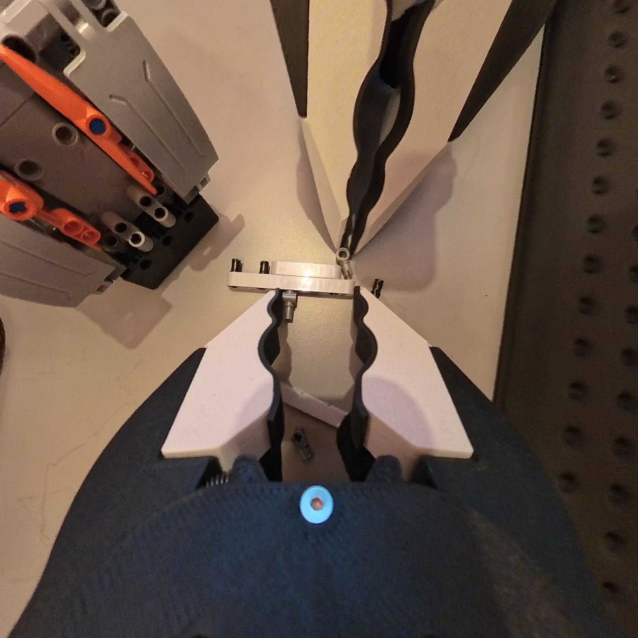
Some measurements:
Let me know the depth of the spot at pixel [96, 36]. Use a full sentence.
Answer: From the lens, the spot at pixel [96, 36] is about 7.1 centimetres away.
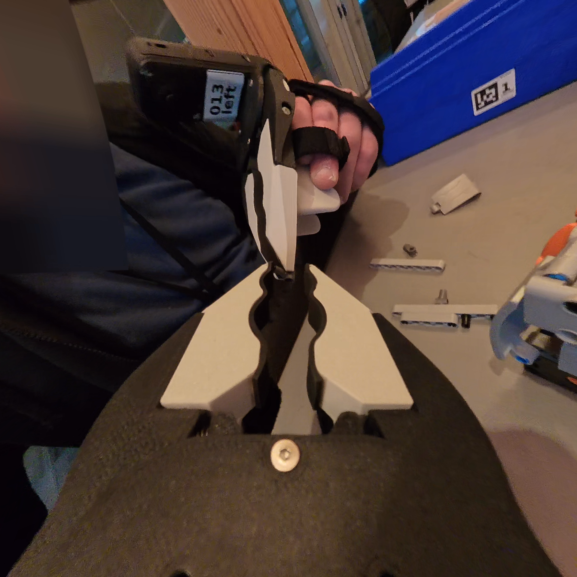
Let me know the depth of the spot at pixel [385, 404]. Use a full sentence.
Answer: From the lens, the spot at pixel [385, 404] is about 6.3 centimetres away.
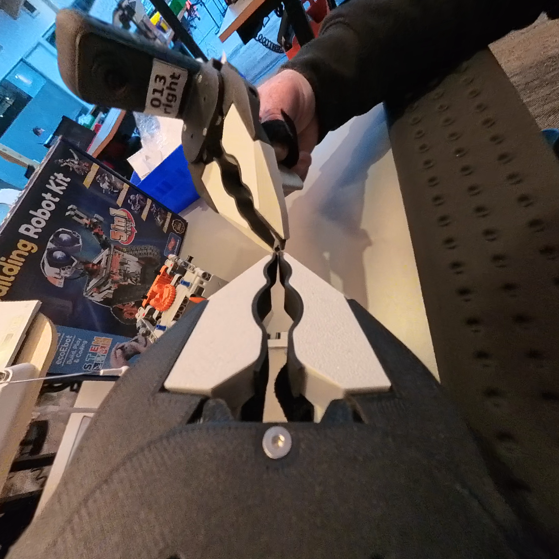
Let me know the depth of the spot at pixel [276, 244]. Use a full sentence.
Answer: From the lens, the spot at pixel [276, 244] is about 15.4 centimetres away.
